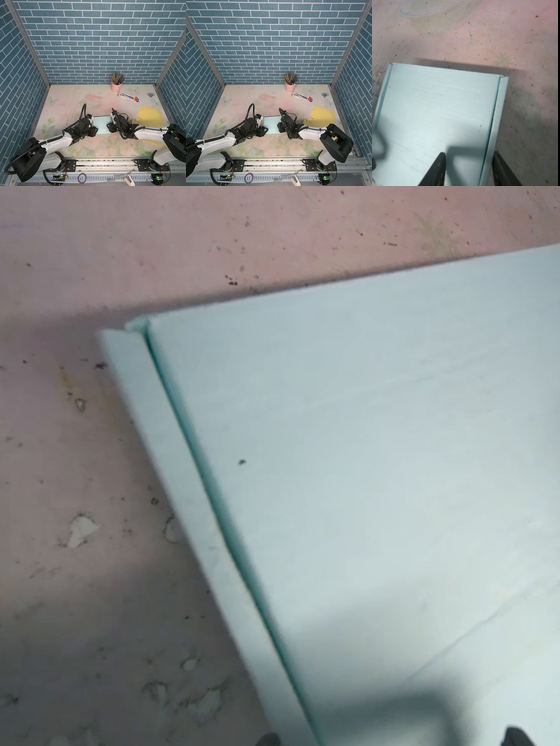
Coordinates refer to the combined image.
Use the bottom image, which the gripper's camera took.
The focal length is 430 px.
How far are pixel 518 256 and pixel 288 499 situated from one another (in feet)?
0.37

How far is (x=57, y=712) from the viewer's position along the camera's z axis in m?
0.12

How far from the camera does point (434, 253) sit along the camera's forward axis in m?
0.19

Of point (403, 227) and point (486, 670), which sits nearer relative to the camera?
point (486, 670)

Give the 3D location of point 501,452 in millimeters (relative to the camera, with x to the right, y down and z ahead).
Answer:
(65, -4, 113)

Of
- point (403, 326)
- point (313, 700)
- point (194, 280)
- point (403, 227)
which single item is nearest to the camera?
point (313, 700)

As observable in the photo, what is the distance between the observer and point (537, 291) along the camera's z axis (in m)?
0.13

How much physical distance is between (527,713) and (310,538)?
0.239 feet

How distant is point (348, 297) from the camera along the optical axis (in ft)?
0.38

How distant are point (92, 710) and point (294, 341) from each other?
0.337 feet

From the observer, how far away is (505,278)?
13.0cm

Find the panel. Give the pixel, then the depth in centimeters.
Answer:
(423,496), 10.5 centimeters

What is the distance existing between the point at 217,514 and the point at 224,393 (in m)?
0.03

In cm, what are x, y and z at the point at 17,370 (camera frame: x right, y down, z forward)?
(-6.9, -2.4, 14.5)

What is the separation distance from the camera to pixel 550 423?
120 mm

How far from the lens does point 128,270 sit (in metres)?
0.16

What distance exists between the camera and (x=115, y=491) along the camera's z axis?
139 millimetres

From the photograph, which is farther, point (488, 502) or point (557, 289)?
point (557, 289)
